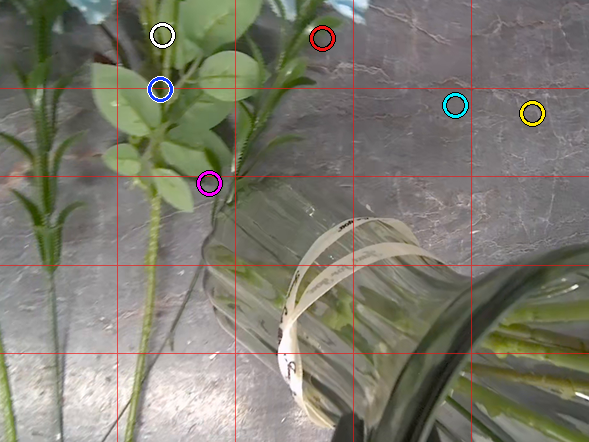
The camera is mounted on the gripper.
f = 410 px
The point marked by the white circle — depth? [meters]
0.267
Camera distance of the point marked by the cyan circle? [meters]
0.301
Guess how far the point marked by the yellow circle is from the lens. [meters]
0.304
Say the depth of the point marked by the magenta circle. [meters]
0.303
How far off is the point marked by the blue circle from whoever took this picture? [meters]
0.274
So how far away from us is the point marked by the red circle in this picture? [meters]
0.290
